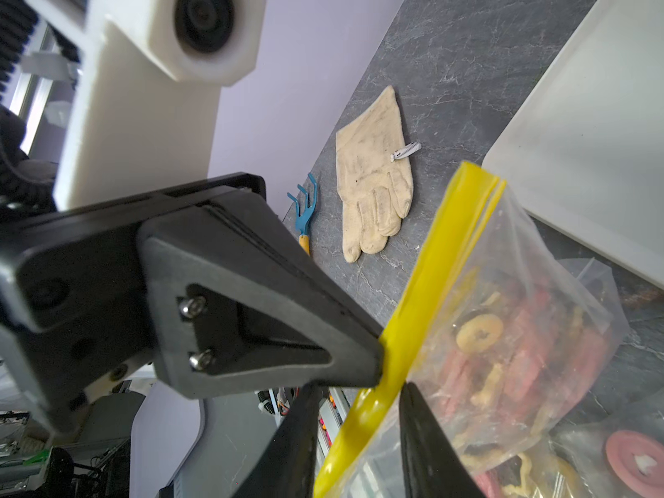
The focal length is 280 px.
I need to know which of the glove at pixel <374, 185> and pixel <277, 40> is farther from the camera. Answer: Pixel <277, 40>
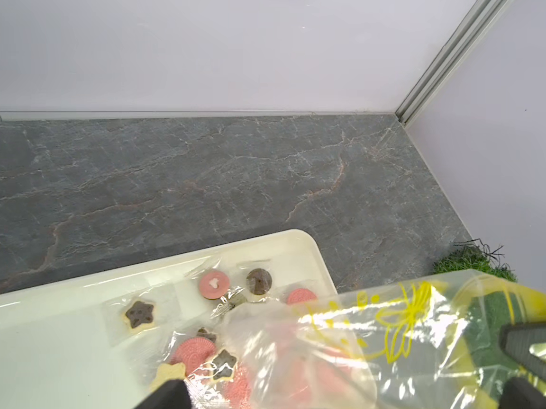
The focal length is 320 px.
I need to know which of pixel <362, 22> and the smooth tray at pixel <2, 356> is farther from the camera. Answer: Pixel <362, 22>
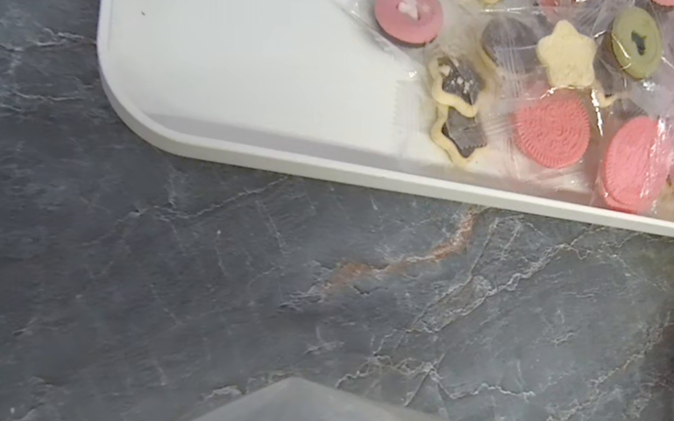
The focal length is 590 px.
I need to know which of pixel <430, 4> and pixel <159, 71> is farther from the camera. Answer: Pixel <430, 4>
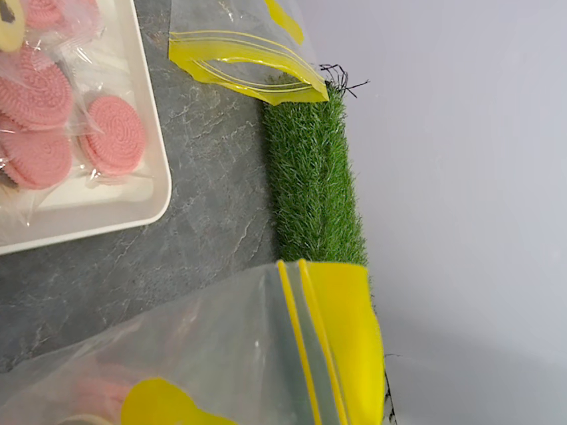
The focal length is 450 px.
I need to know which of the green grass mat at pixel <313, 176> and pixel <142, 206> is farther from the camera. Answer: The green grass mat at pixel <313, 176>
